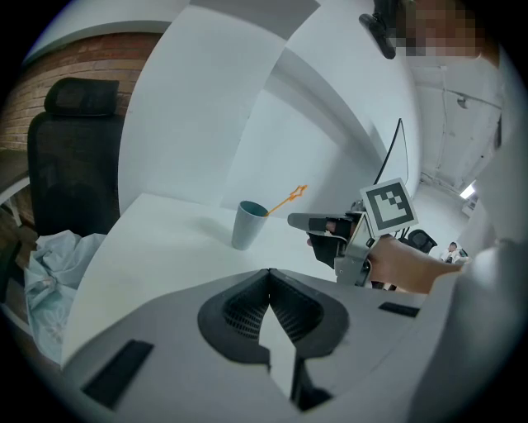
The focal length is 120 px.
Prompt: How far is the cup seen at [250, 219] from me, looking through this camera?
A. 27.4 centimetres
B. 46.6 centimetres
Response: A

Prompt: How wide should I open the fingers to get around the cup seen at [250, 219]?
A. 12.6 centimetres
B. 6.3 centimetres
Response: B

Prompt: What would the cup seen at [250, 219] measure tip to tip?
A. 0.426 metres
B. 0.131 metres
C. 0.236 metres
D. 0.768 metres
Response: B

